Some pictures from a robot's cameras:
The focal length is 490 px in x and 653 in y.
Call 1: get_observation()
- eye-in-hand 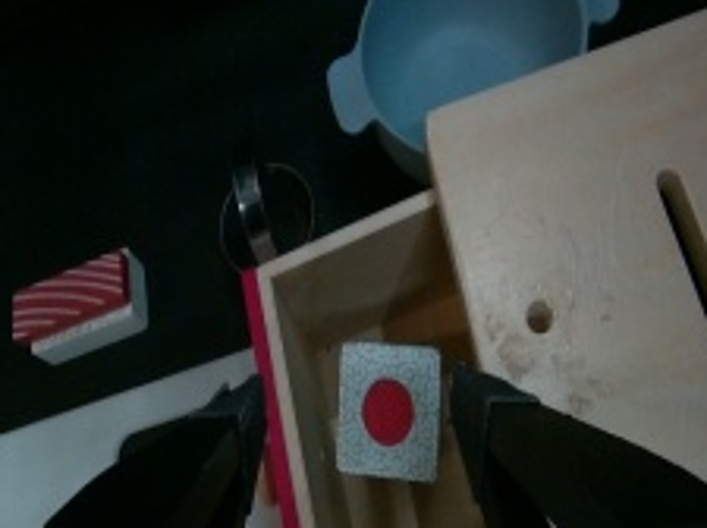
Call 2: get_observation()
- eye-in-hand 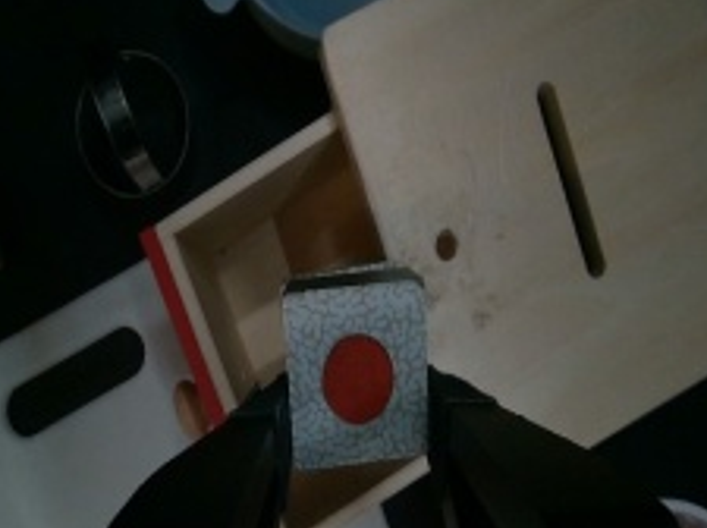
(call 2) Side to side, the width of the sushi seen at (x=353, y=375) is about 3.7 cm.
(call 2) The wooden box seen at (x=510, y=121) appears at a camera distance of 18.9 cm.
